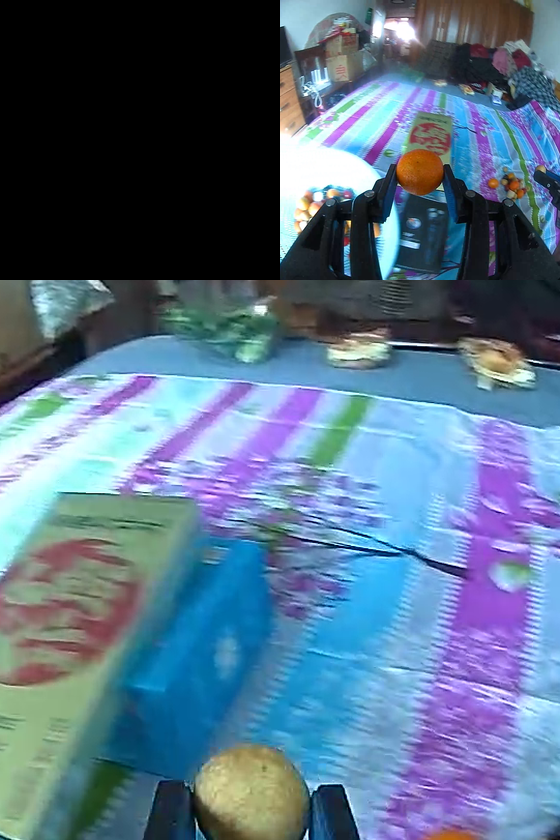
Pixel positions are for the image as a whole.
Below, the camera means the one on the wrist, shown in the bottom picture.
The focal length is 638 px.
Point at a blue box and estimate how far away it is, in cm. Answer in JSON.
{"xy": [196, 657], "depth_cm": 39.5}
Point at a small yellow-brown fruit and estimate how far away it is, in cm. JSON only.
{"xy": [250, 804], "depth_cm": 11.2}
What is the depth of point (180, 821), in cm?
10.0
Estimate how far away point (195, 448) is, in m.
0.808
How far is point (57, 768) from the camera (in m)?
0.299
